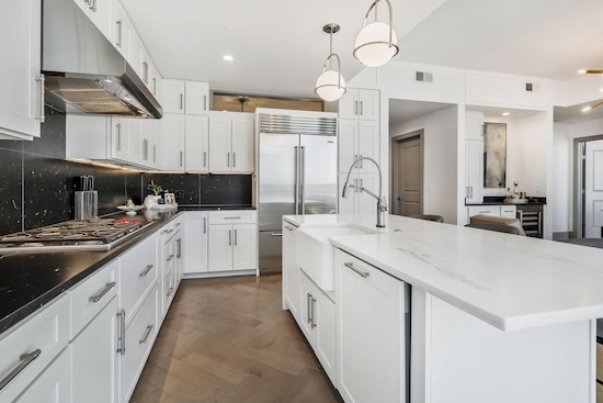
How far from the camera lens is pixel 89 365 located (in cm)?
113

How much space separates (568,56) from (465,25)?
6.75 ft

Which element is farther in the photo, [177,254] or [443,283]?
[177,254]

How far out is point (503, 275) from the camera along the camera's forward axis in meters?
0.94

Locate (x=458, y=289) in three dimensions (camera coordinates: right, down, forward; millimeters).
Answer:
(412, 228, 802)

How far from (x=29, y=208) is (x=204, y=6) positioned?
1.88 metres

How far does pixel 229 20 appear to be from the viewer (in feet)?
8.24

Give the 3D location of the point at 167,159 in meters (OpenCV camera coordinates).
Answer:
(-1.78, -0.56, 3.91)

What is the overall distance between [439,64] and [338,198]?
2562 mm

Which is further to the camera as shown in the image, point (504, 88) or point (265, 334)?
point (504, 88)

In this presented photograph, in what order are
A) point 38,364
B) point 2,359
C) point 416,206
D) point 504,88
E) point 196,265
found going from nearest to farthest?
point 2,359
point 38,364
point 196,265
point 504,88
point 416,206

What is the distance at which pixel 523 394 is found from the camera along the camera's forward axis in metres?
1.00

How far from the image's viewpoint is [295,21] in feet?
8.28

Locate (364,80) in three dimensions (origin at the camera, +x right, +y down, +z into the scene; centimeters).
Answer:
(91, -176, 428)

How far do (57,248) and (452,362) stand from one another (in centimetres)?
161

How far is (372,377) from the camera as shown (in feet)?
3.97

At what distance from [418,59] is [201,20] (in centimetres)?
316

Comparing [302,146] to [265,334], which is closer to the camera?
[265,334]

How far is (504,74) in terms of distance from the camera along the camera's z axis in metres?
4.83

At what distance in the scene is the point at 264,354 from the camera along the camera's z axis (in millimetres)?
2115

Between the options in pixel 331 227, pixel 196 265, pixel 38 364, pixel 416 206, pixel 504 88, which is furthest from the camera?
pixel 416 206

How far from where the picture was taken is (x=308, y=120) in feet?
13.2

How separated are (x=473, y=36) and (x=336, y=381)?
156 inches
